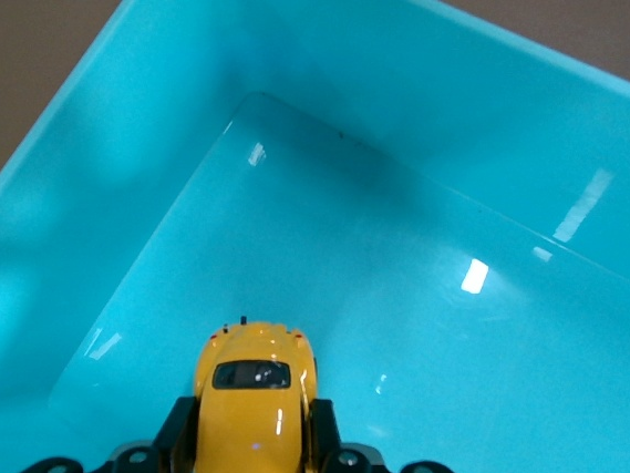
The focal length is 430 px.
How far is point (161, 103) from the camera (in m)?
0.194
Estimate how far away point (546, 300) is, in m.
0.214
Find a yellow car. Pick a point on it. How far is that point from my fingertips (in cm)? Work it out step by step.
Where the fingertips would meet: pixel (256, 423), depth ≈ 16.4 cm
Yellow car: pixel (256, 371), depth ≈ 14.4 cm
Ahead = object depth - fingertip depth = 14.4 - 16.4 = -2.0 cm
Right of the fingertips ≈ 0.1 cm
Down from the fingertips ≈ -2.5 cm
Straight-line distance = √(ahead² + right² + down²) = √((-2.0)² + 0.1² + (-2.5)²) = 3.2 cm
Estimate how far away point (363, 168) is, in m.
0.238
